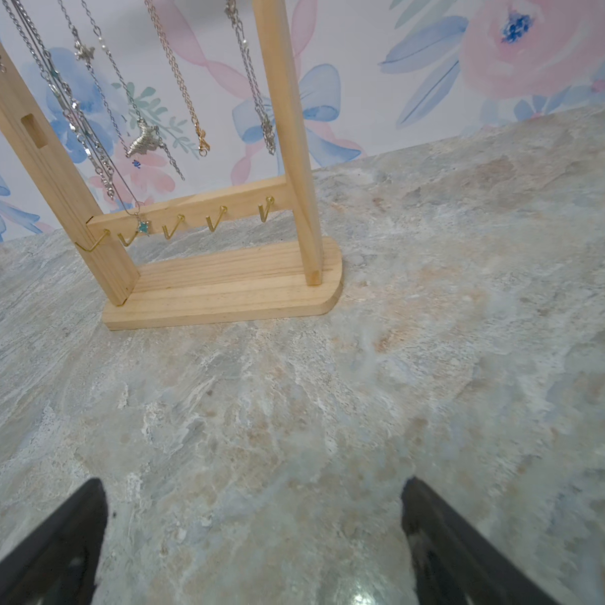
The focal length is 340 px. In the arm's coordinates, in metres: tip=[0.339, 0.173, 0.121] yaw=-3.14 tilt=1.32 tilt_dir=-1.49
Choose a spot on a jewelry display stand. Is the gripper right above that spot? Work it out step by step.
Jewelry display stand: pixel (275, 280)
Where the gripper would land: (328, 590)
Gap right in the image ≈ -0.017 m
Gap up in the image ≈ 0.212 m
Image right, in the arm's axes = (cos(yaw), sin(yaw)) = (cos(-3.14), sin(-3.14)) = (-1.000, -0.002)
Image up, in the arm's axes = (-sin(yaw), cos(yaw)) = (0.002, -1.000)
Move = gap right * image right + gap up * image up = -0.017 * (-1.000, -0.002) + 0.212 * (0.002, -1.000) = (0.017, -0.212) m
New position = tip + move = (0.339, 0.173) + (0.017, -0.212) = (0.356, -0.039) m
Distance to move = sqrt(0.017^2 + (-0.212)^2) = 0.213 m
Lined up (within 0.02 m)? 0.213 >= 0.02, so no
